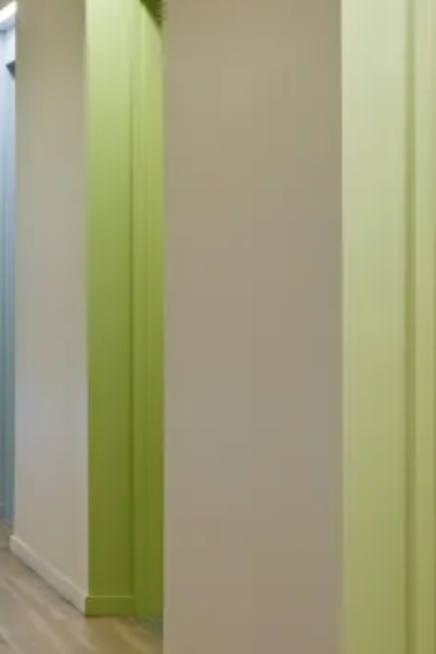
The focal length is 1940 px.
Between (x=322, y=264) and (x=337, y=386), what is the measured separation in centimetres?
33

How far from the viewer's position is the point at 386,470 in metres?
4.83

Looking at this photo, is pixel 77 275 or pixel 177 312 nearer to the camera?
pixel 177 312

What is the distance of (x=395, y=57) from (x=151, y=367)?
3.27 metres

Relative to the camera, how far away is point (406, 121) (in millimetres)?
4817

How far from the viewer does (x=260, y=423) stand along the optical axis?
5.57 meters

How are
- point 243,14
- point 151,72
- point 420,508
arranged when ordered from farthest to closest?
point 151,72
point 243,14
point 420,508

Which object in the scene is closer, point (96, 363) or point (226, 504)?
point (226, 504)

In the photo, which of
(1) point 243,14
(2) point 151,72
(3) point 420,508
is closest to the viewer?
(3) point 420,508

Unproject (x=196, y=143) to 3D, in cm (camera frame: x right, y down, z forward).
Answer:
(-7, -59, 624)

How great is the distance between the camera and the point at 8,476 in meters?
10.9

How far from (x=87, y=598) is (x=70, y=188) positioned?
1.74 m

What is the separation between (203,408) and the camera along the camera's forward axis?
244 inches

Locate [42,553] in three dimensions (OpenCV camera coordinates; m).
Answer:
(-0.81, 1.04, 9.01)

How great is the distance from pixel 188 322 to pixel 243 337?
0.65 meters

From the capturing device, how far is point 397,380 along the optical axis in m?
4.83

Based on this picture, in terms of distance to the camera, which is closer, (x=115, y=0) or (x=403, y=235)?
(x=403, y=235)

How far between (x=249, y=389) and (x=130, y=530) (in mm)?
2380

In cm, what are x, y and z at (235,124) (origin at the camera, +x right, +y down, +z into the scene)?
(5, -60, 579)

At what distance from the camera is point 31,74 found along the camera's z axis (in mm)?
9219

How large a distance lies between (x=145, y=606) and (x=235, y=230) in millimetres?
2586

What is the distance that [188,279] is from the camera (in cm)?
637

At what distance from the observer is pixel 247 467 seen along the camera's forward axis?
18.7 feet
